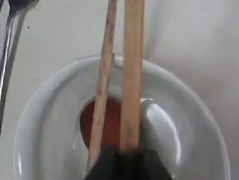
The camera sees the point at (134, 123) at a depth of 0.12 metres.
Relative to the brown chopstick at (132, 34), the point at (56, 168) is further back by 0.13 metres.
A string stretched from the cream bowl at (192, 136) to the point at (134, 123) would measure 0.12 metres.
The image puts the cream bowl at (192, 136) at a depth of 0.23 metres.
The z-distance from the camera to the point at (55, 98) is 0.23 metres.
